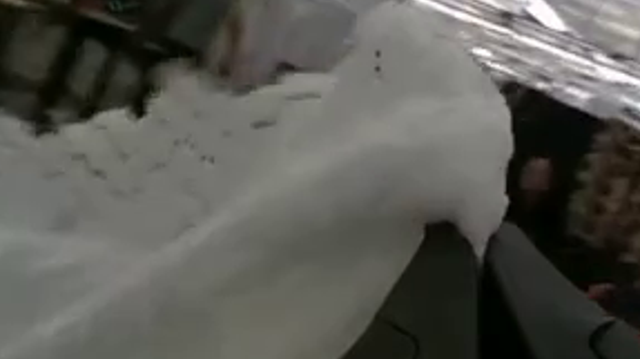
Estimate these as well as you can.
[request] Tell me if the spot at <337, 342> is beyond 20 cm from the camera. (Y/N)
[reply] N
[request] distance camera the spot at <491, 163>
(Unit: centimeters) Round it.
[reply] around 11 cm
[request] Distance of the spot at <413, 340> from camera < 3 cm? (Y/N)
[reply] N
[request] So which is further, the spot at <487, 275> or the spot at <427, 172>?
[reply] the spot at <427, 172>
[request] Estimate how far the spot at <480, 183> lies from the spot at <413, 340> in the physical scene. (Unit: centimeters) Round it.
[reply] around 4 cm
